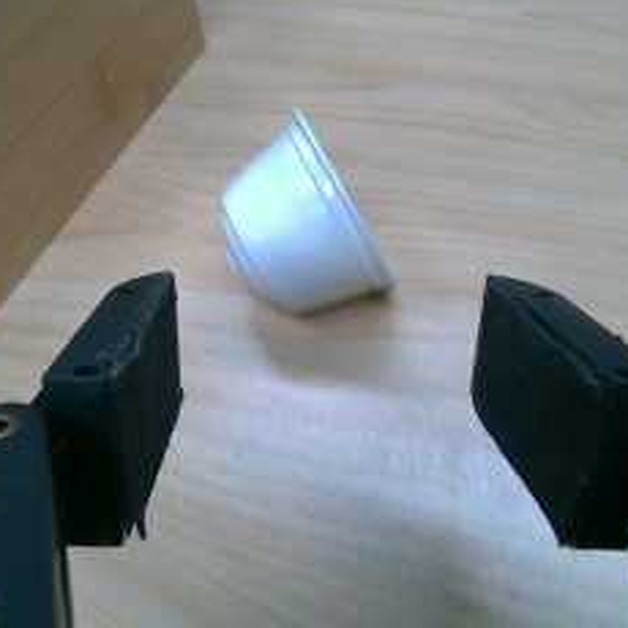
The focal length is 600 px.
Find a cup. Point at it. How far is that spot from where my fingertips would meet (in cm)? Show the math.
Where the fingertips would meet: at (327, 334), depth ≈ 11.2 cm
Cup: at (304, 233), depth ≈ 14.5 cm
Forward = object depth - fingertip depth = 14.5 - 11.2 = 3.3 cm
Right of the fingertips ≈ -0.3 cm
Down from the fingertips ≈ -2.3 cm
Total distance = sqrt(forward^2 + right^2 + down^2) = sqrt(3.3^2 + (-0.3)^2 + (-2.3)^2) = 4.0 cm
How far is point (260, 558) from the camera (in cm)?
13.1
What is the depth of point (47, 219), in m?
0.20
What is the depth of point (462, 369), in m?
0.15
